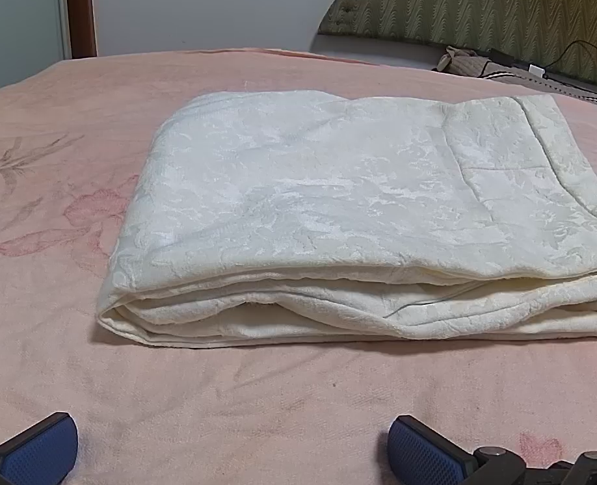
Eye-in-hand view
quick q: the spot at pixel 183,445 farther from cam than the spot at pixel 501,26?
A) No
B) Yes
A
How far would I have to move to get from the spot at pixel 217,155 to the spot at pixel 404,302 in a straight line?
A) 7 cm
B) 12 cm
B
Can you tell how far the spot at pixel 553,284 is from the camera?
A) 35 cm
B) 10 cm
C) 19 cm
C
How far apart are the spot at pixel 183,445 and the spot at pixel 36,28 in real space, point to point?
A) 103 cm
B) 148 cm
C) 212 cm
B
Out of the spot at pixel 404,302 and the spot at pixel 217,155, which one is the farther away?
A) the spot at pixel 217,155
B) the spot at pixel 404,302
A
